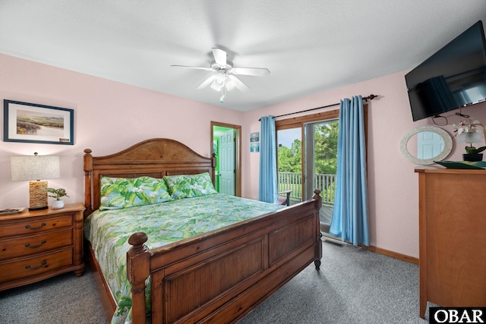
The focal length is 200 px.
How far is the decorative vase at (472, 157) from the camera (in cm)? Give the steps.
Edges: (462, 157), (483, 157)
True size ~ 16.9 cm
Size in pixels = 483 - 462 = 21 px
Distance from the camera = focal length * true size / size in pixels = 200 * 16.9 / 21 = 161.0 cm
